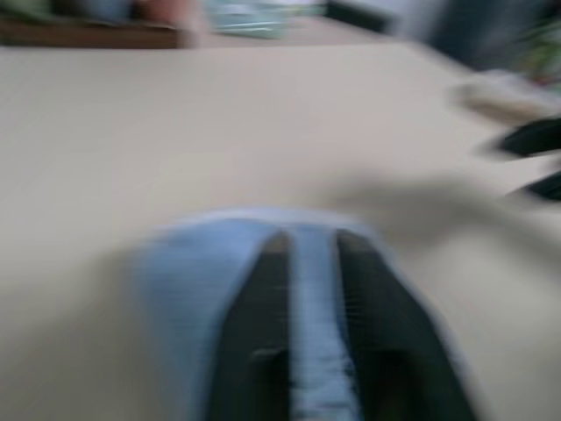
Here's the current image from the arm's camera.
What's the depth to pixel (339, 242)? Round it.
Pixel (339, 242) sits about 8 centimeters away.
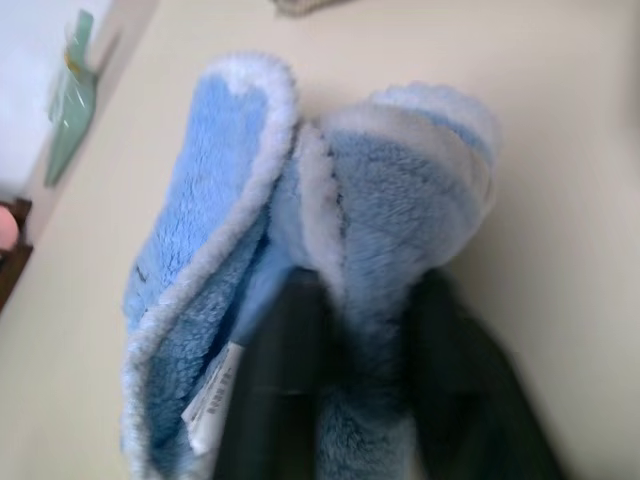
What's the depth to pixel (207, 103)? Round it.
Pixel (207, 103) sits about 12 centimeters away.
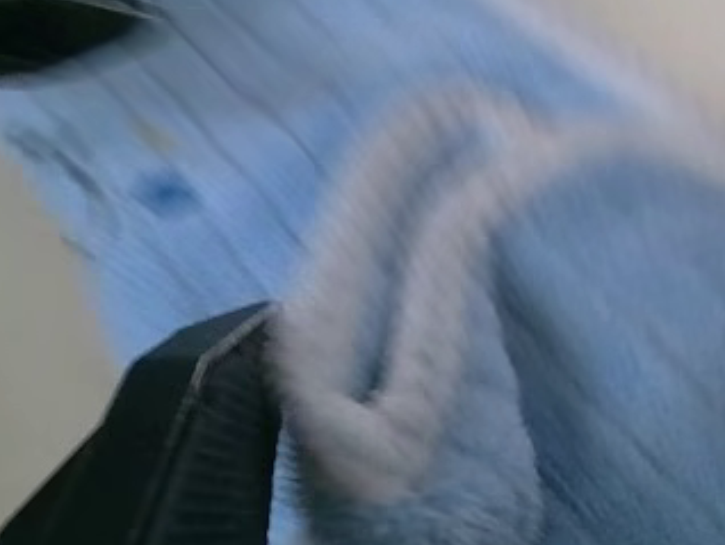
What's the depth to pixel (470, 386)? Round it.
Pixel (470, 386) sits about 10 centimeters away.
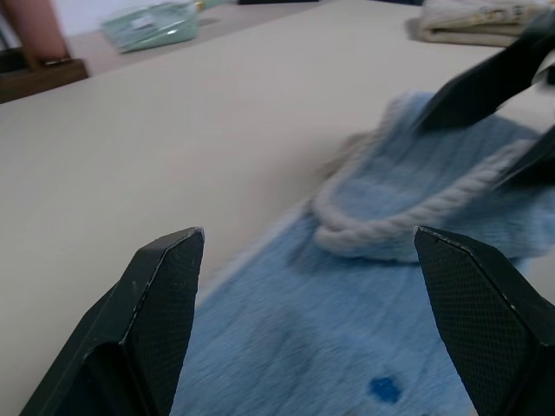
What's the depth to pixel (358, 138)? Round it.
Pixel (358, 138) sits about 26 centimeters away.
